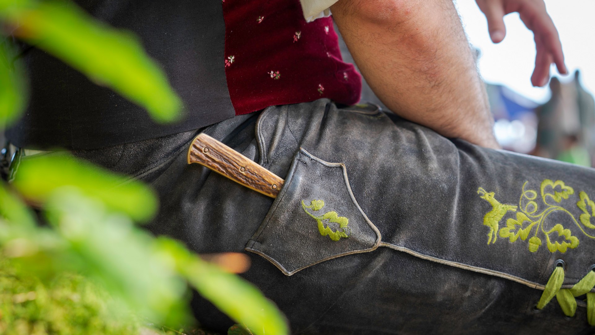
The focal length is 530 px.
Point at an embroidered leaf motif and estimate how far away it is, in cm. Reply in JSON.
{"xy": [328, 221], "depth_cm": 53.3}
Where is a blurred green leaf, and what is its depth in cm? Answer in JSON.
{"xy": [86, 181], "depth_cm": 23.4}
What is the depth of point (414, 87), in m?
0.618
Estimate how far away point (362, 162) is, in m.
0.565
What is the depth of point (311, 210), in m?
0.531
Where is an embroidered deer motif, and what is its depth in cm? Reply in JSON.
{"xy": [494, 213], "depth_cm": 57.1}
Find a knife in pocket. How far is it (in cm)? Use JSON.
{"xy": [233, 166], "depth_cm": 52.7}
